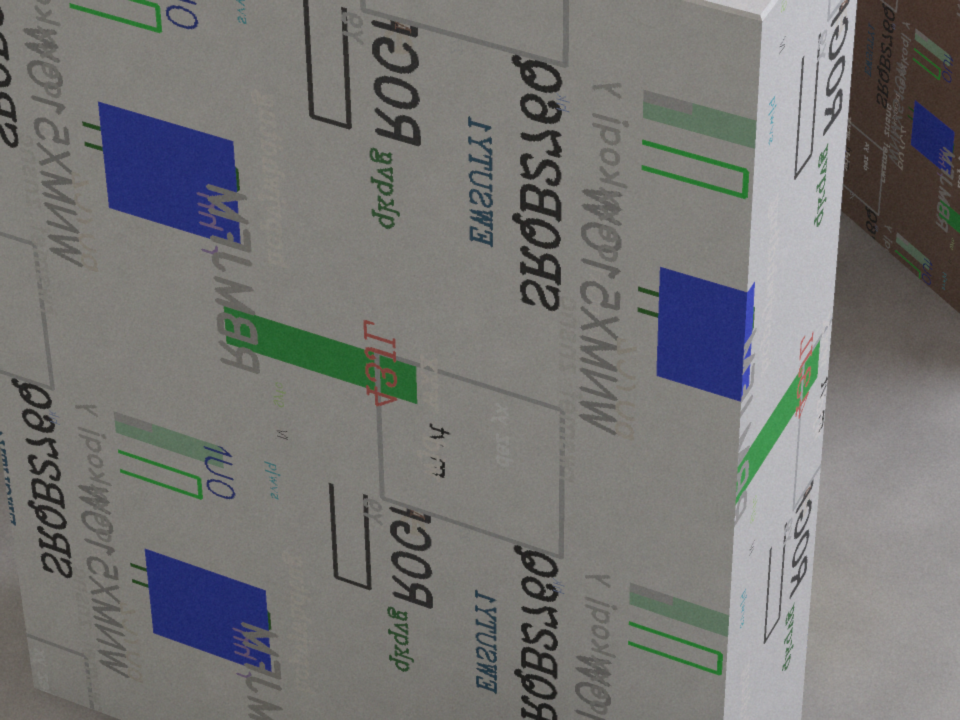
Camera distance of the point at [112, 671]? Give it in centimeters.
87.2 centimetres
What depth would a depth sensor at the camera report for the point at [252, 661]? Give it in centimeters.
84.1 centimetres
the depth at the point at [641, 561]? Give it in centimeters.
75.2 centimetres
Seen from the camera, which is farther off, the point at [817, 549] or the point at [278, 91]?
the point at [817, 549]
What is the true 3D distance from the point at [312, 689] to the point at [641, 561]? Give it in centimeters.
12.3 centimetres
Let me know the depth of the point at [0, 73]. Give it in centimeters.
75.3 centimetres
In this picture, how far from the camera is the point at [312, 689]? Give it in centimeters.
83.7 centimetres
